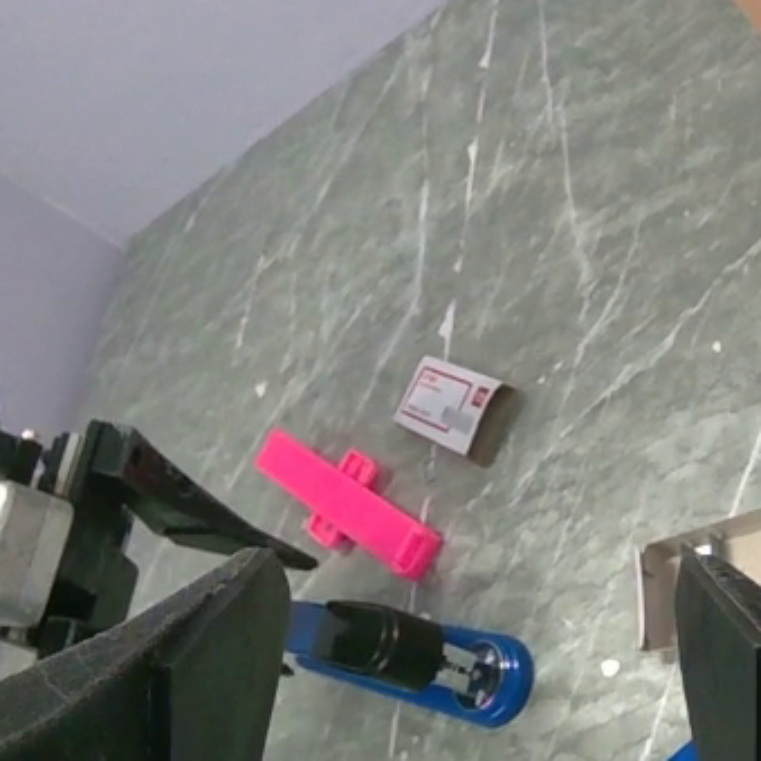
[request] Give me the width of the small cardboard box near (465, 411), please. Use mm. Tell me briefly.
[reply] That'd be about 37 mm.
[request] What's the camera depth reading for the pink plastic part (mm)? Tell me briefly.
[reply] Looks like 487 mm.
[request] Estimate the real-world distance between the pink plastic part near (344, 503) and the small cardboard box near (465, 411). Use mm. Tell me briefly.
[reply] The distance is about 82 mm.
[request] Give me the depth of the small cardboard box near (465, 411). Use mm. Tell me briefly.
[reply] Roughly 459 mm.
